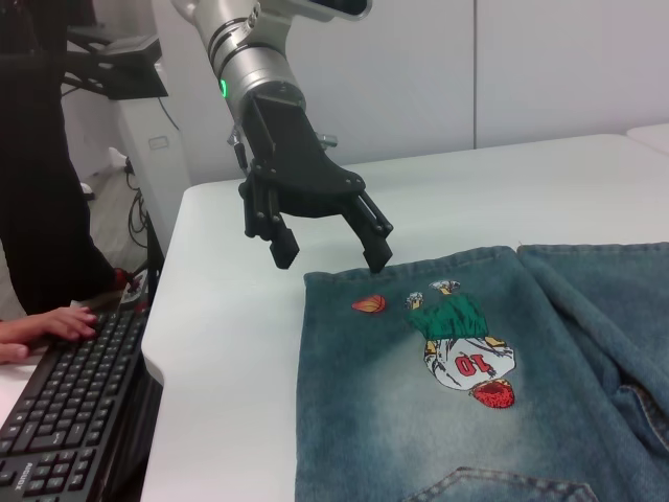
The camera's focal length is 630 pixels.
Which one's further back, the spot at pixel [133, 71] or the spot at pixel [506, 108]? Tell me briefly.
=> The spot at pixel [133, 71], by depth.
Please report the distance between the lens and the spot at pixel [153, 437]. No need to be exact. Tell me briefly.
=> 40 cm from the camera.
Which is nearest the camera out of the spot at pixel [399, 352] and the spot at pixel [38, 186]? Tell me briefly.
=> The spot at pixel [399, 352] is nearer.
Need depth of the spot at pixel [350, 377] from the camera. No need to be exact. Tell me briefly.
=> Looks like 43 cm.
